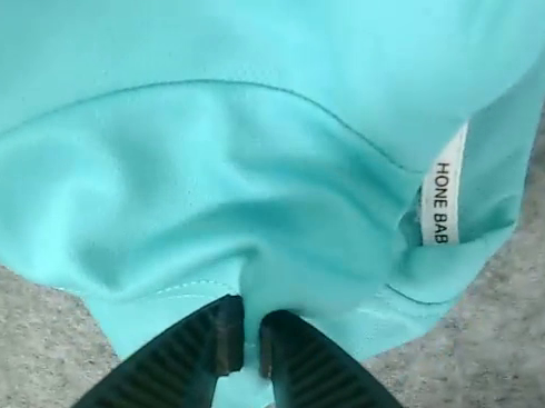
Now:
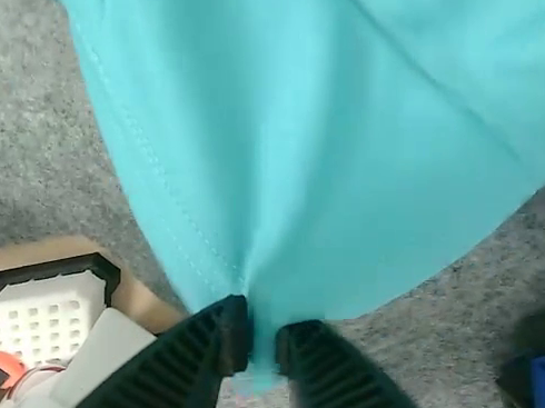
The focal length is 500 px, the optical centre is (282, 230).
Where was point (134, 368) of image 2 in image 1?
on the gripper
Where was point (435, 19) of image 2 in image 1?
hidden
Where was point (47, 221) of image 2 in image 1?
out of view
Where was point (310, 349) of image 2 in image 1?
on the gripper
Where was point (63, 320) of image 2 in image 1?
out of view
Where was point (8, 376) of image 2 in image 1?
out of view
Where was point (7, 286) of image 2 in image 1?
out of view
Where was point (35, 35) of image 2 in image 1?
out of view
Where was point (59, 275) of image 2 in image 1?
out of view
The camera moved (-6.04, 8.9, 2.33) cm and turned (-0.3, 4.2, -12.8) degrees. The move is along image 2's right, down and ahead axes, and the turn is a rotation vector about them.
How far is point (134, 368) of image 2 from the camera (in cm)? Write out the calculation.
Match in image 1: it moves with the camera, so can't triangulate
Depth ≈ 9.9 cm
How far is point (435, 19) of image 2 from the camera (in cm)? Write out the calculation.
Match in image 1: hidden, so can't triangulate
Depth ≈ 13.9 cm
